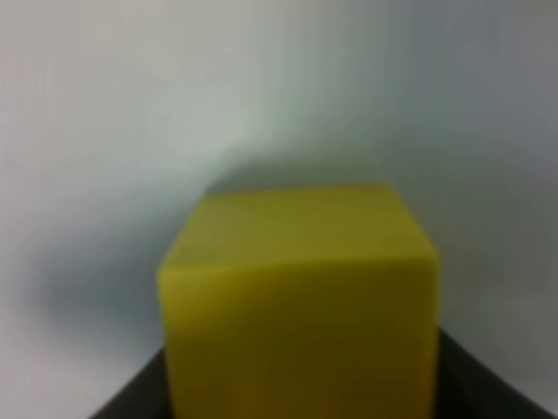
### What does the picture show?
A blurry close-up of a plain yellow block with dark gripper parts at the bottom edge, against a pale grey background.

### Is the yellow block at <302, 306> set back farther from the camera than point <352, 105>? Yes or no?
no

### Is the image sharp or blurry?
The image is blurry, with soft edges throughout.

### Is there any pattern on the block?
No, its visible faces look plain, with no clear pattern or markings.

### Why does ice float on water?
Ice floats because it is less dense than liquid water.

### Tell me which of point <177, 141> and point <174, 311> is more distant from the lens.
point <177, 141>

